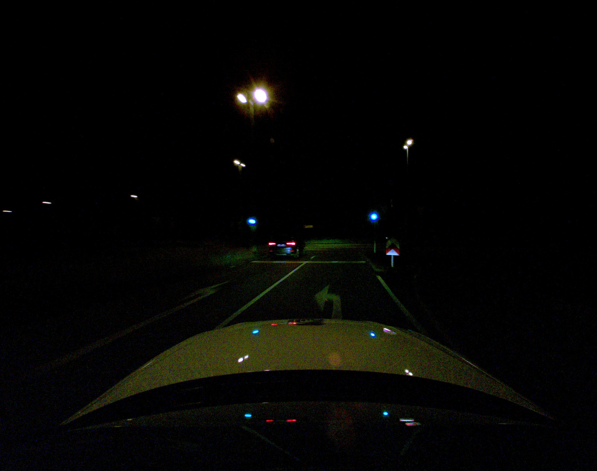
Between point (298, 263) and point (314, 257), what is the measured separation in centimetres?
298

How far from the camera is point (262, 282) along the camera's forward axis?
7101mm

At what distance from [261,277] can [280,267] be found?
2323mm

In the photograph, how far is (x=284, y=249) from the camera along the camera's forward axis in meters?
13.4

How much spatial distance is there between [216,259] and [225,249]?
1.45m

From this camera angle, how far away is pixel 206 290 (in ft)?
19.9

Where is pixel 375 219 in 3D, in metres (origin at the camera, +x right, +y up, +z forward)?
(12.84, 2.62, 39.57)

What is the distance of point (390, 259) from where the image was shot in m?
11.6

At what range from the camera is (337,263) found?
1153 cm

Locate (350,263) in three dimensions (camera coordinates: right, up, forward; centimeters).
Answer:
(247, -149, 1150)

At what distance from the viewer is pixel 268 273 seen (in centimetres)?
887

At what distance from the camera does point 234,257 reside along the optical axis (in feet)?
35.9

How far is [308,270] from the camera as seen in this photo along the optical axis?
9.48m

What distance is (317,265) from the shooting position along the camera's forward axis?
10.9 metres

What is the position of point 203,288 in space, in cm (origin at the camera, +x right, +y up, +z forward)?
(-277, -151, 625)
